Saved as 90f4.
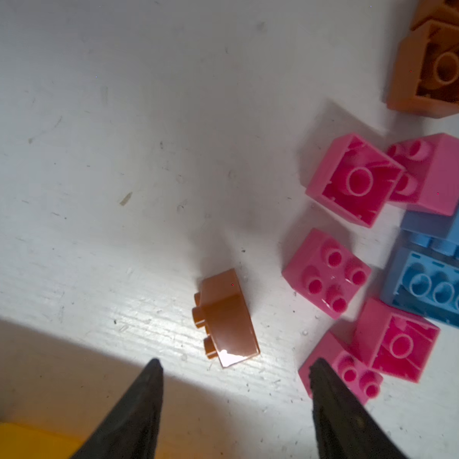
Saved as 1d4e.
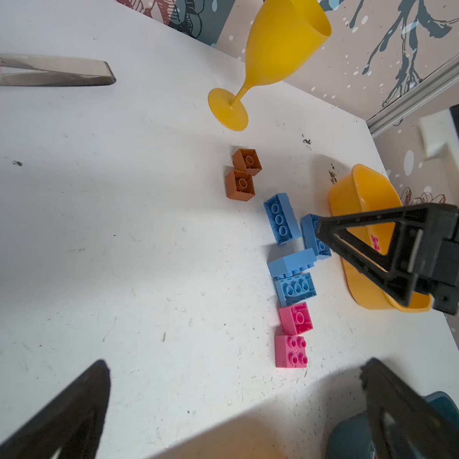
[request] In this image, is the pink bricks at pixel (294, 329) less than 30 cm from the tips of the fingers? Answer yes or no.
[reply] Yes.
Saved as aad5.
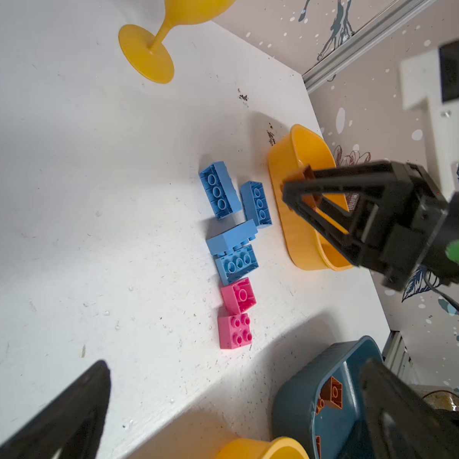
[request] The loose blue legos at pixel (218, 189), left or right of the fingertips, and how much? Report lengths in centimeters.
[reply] Left by 1.7 cm.
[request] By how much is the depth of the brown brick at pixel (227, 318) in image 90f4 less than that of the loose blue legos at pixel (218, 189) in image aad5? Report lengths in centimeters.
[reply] 21.7 cm.
